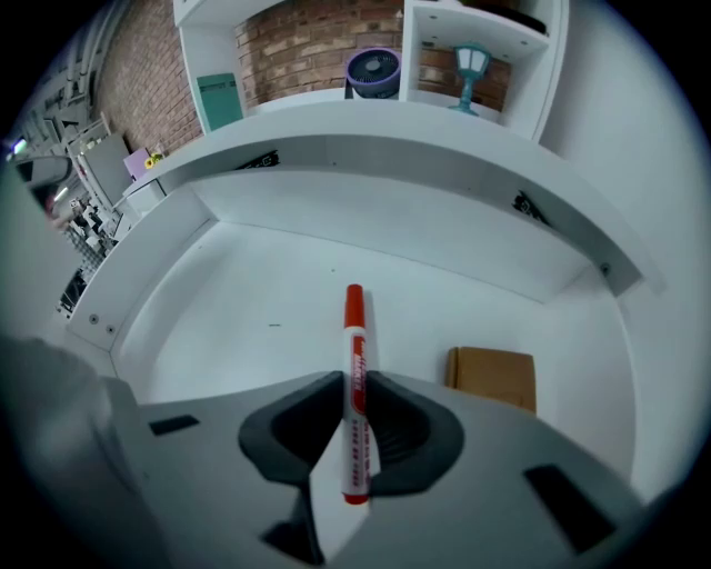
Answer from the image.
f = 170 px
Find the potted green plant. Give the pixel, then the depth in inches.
I can't tell, because I don't see any potted green plant.
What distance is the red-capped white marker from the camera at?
4.0 inches
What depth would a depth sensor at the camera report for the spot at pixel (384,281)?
6.0 inches
